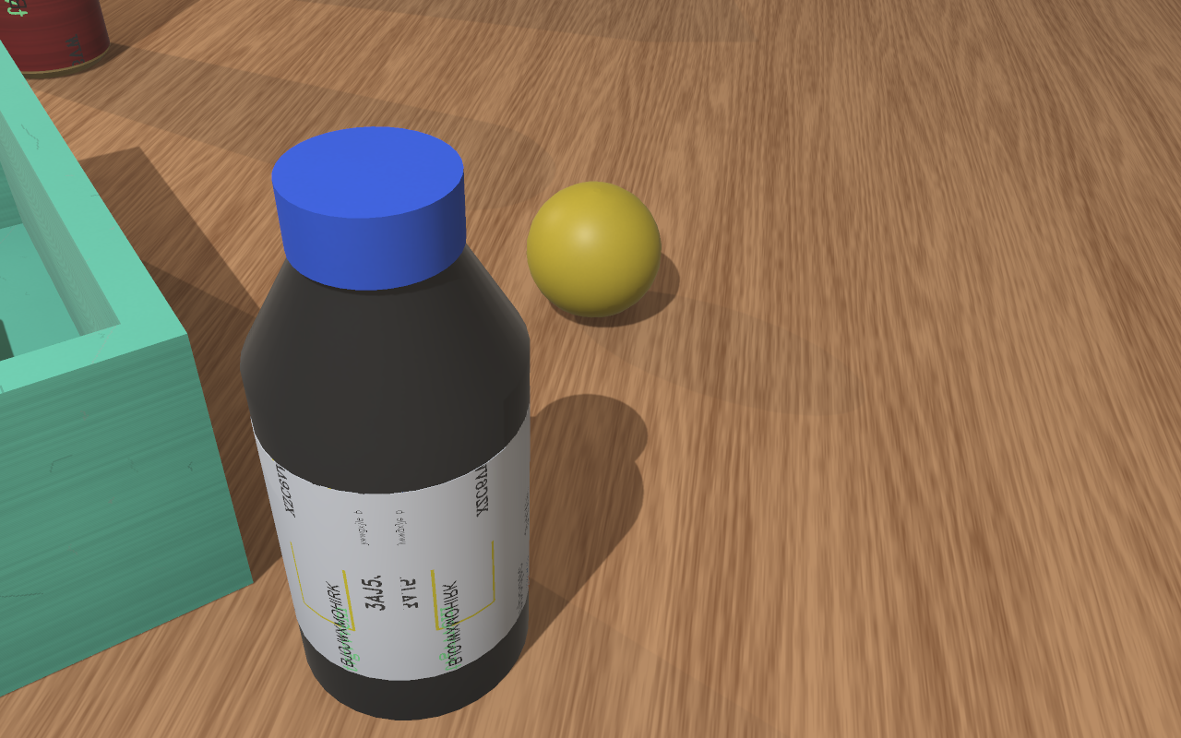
When you look at this picture and think about how far things are from the camera, which would you say is nearer, point column 364, row 517 or the ball at column 593, row 249? -> Point column 364, row 517
When you look at this picture and think about how far things are from the camera, which would you say is nearer, point column 1129, row 67 or point column 412, row 694? -> Point column 412, row 694
When you look at this picture and think about how far things are from the camera, which would you say is nearer, the bottle at column 393, row 426 or point column 721, row 489? -> The bottle at column 393, row 426
When you look at this picture and think about how far things are from the camera, which would you say is nearer, point column 183, row 344 or point column 66, row 137? -> Point column 183, row 344
distance camera point column 1024, row 416
Report lengths in centimeters. A rough figure will do. -> Approx. 30 centimeters
